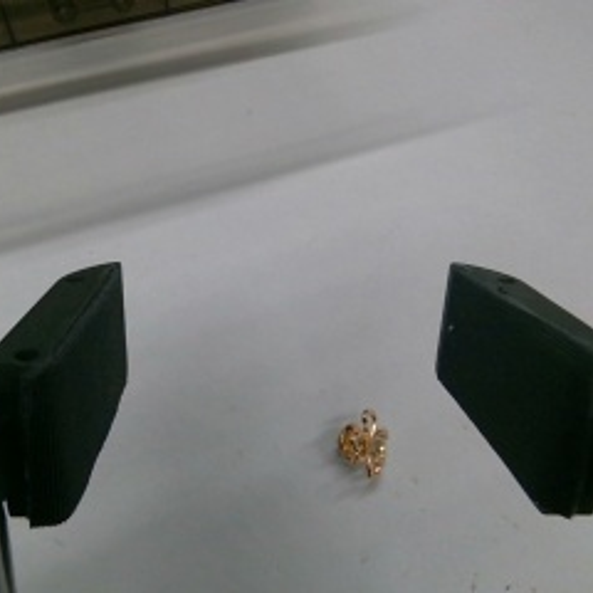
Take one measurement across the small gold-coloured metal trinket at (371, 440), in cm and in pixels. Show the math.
True size ≈ 1.4 cm
Edge pixels: (349, 463), (384, 428)
Size in pixels = √((384 - 349)² + (463 - 428)²) = 49 px
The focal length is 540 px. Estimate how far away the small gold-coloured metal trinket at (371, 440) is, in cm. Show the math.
Distance = focal length · true size / size in pixels = 540 · 1.4 / 49 = 15.4 cm
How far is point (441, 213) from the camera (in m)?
0.203
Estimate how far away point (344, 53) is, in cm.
24.6
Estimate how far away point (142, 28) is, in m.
0.246
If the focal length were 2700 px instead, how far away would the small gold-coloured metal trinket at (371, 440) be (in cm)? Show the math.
Distance = focal length · true size / size in pixels = 2700 · 1.4 / 49 = 77.1 cm
